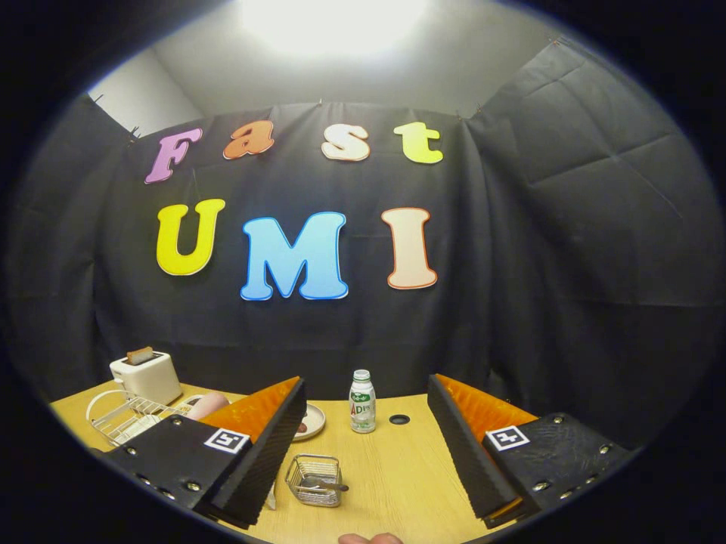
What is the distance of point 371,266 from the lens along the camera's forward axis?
754 mm

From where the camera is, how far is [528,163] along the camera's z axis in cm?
57.7

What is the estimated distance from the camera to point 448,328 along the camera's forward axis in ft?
2.50

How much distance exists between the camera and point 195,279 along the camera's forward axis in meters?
0.69

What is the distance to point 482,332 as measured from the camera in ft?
2.52

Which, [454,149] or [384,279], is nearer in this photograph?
[384,279]

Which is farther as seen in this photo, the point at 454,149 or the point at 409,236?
the point at 454,149

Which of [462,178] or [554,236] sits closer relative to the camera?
[554,236]

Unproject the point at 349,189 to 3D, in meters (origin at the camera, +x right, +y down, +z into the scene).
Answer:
(-0.045, -0.315, 0.780)

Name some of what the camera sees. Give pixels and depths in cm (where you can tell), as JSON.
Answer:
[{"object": "bottle", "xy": [363, 402], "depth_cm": 46.4}, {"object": "dish rack", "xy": [124, 420]}, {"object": "small wire basket", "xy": [314, 480]}, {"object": "wooden table", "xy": [401, 484]}]

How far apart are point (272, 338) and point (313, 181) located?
1.953 feet

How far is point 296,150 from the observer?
0.78 metres

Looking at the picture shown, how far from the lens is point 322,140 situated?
0.80 m

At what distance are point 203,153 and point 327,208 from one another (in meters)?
0.64

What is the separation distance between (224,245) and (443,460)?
89.8cm

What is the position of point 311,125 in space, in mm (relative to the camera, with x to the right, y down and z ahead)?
(-205, -666, 804)

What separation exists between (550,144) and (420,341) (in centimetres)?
82.8

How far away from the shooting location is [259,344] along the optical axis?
70.0 cm
